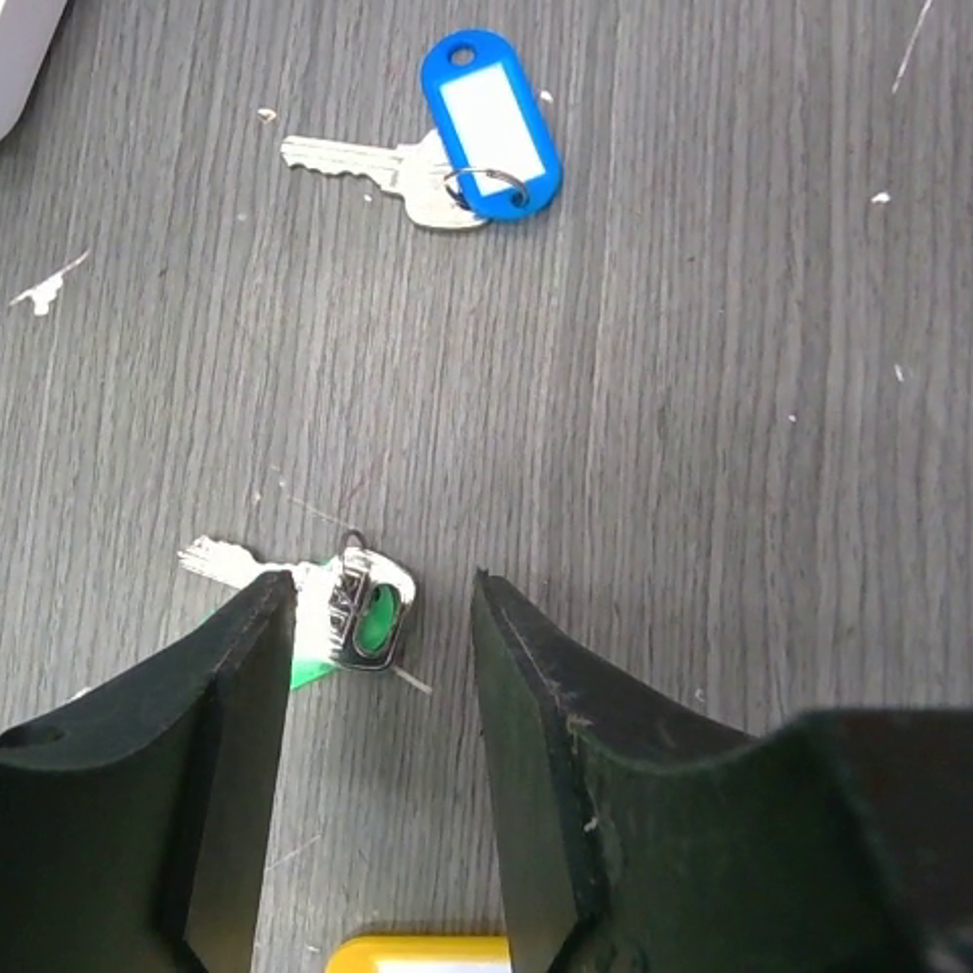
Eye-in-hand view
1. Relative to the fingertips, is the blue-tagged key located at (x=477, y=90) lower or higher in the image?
higher
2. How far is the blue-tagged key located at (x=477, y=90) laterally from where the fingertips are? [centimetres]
right: 2.1 centimetres
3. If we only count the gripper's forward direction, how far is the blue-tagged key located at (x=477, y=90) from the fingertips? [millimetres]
98 millimetres
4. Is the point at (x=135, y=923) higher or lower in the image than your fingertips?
lower
